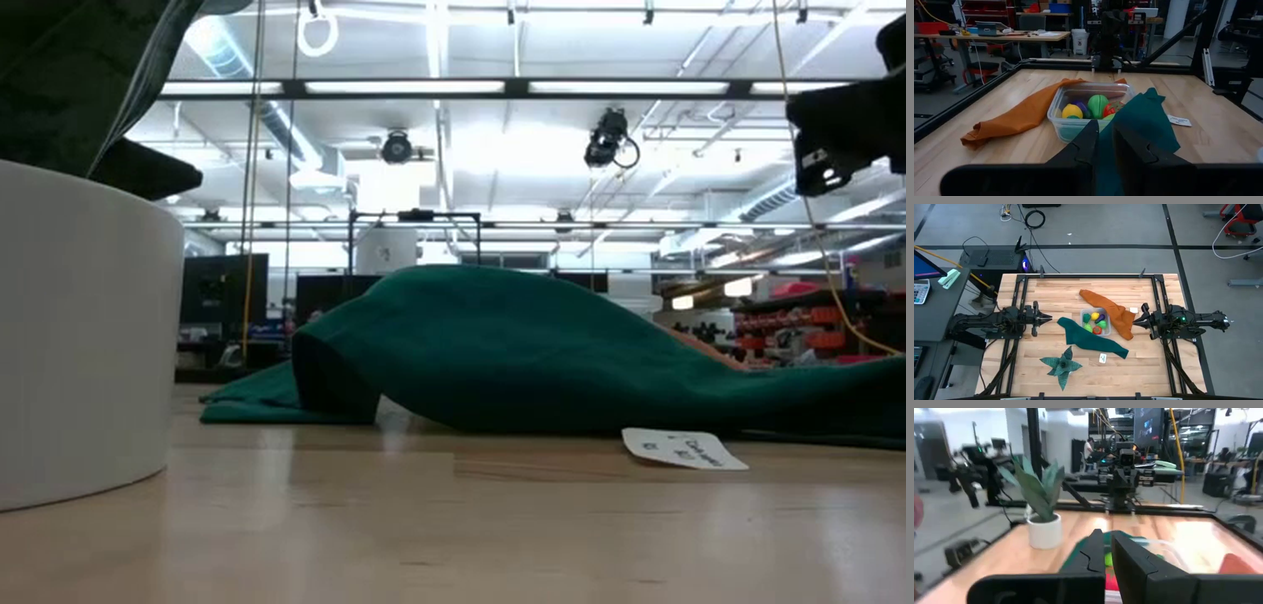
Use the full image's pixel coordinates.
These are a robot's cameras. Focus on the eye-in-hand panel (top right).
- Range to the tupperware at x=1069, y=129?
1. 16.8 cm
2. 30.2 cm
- 2.
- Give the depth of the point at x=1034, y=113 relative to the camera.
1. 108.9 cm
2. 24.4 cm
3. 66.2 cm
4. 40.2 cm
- 4.
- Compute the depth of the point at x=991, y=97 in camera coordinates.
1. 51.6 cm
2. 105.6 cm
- 1.
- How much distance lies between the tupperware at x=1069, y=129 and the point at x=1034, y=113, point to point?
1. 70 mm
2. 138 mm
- 2.
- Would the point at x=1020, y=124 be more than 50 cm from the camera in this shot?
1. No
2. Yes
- 1.
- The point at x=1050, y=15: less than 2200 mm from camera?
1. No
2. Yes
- 1.
